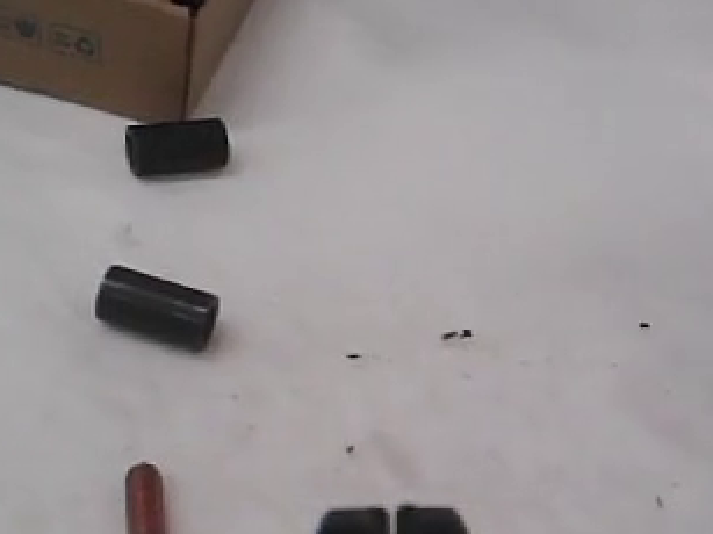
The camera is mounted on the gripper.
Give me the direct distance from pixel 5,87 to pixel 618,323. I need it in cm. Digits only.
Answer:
23.0
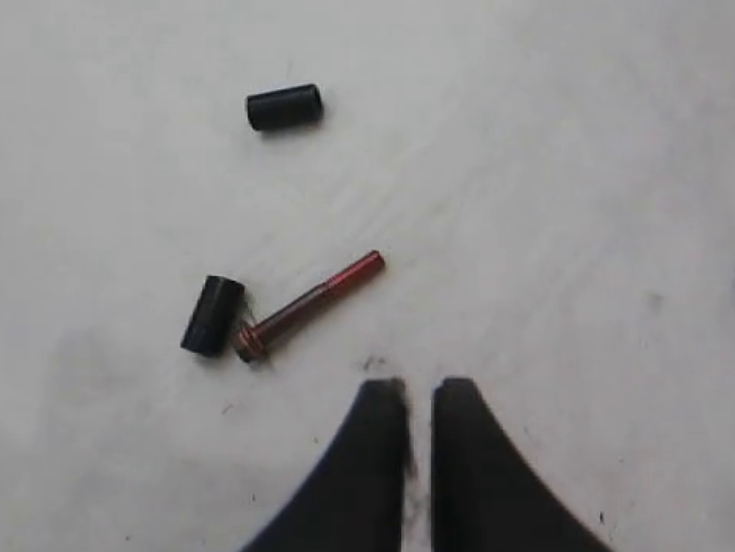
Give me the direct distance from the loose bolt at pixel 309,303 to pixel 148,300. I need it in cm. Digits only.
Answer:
7.8
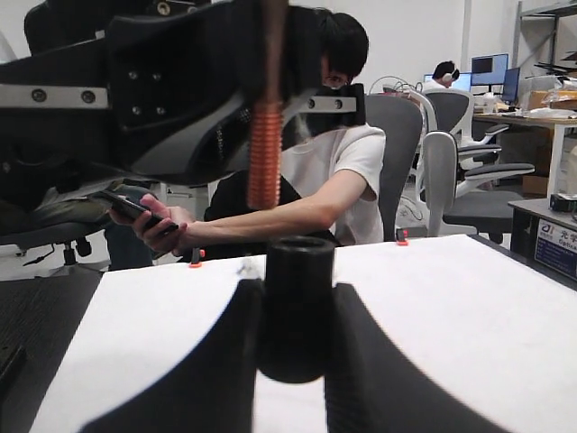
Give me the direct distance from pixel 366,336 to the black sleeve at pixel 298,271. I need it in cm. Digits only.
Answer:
2.2
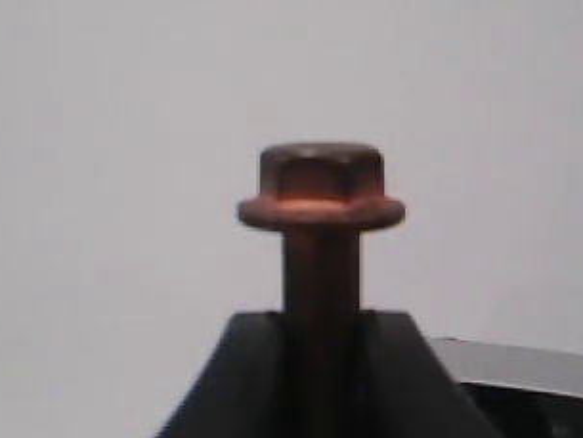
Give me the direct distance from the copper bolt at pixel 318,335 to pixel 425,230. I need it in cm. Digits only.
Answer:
60.6
